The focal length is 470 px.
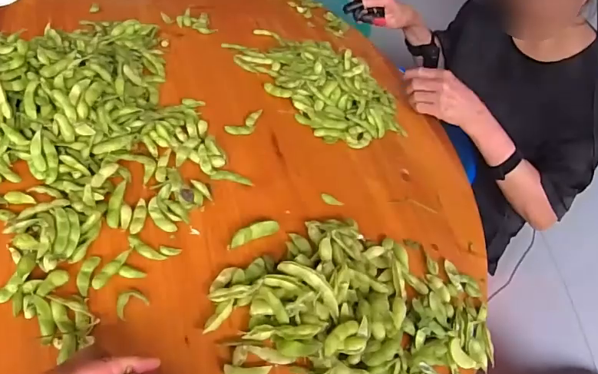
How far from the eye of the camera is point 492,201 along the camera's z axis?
871 millimetres

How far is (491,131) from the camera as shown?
0.77 metres

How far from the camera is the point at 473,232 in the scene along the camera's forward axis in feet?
2.13

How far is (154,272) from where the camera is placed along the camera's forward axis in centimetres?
41.0

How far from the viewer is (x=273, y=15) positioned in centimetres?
87.5

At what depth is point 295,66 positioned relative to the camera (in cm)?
70.5

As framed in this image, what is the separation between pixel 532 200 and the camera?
2.652ft

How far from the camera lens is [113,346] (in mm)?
345

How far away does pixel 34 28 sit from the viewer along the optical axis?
2.005 ft
